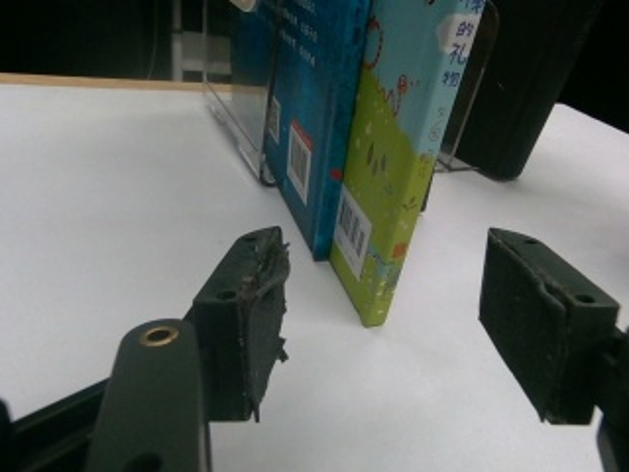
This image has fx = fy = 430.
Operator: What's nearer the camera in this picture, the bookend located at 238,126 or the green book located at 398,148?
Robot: Should be the green book.
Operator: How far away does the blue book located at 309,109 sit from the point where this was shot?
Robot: I'd estimate 0.199 meters.
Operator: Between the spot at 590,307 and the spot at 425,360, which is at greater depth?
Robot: The spot at 425,360 is the more distant one.
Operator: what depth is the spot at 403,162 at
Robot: Estimated at 0.144 meters.
